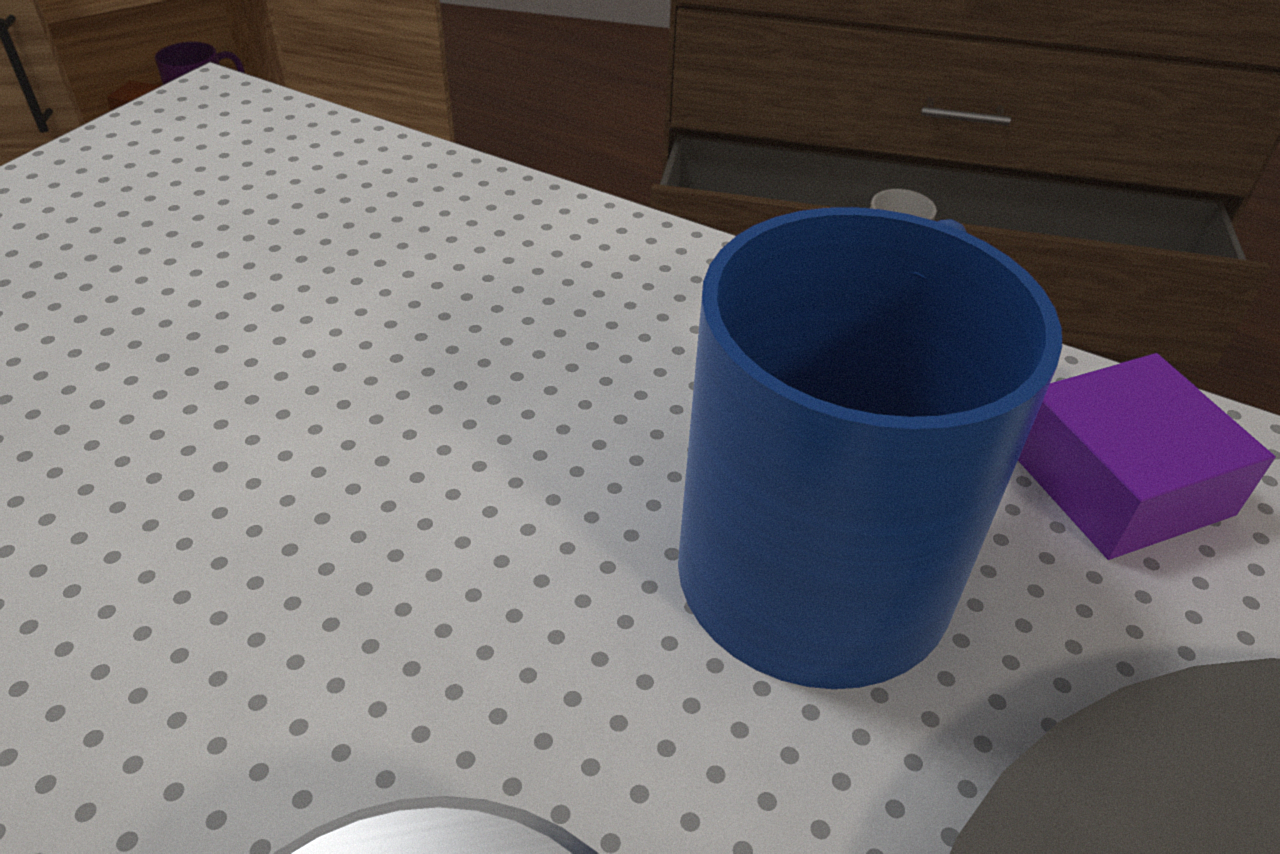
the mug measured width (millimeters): 65
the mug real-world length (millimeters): 107
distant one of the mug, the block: block
